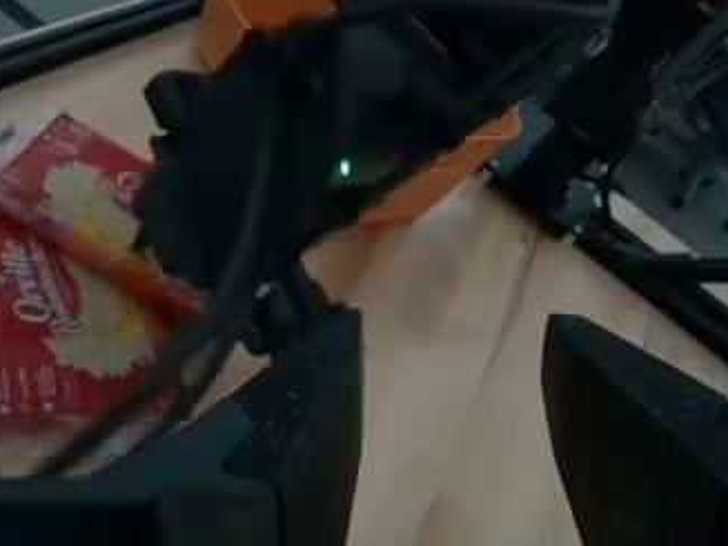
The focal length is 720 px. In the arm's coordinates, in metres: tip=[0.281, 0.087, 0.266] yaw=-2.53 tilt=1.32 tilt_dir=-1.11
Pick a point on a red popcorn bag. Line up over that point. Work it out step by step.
Red popcorn bag: at (54, 179)
Going straight down, the gripper lands: below the image
Offset right in the image ≈ -0.109 m
Offset up in the image ≈ 0.276 m
Image right, in the arm's axes = (cos(yaw), sin(yaw)) = (cos(-2.53), sin(-2.53)) = (-0.819, -0.574)
Image up, in the arm's axes = (-sin(yaw), cos(yaw)) = (0.574, -0.819)
Move = offset right · image right + offset up · image up = -0.109 · (-0.819, -0.574) + 0.276 · (0.574, -0.819) = (0.248, -0.163) m
Goal = tip + move = (0.281, 0.087) + (0.248, -0.163) = (0.529, -0.076) m
Length of the move = √(0.248² + (-0.163)²) = 0.297 m
Lined up before the move (within 0.02 m)? 0.297 ≥ 0.02, so no
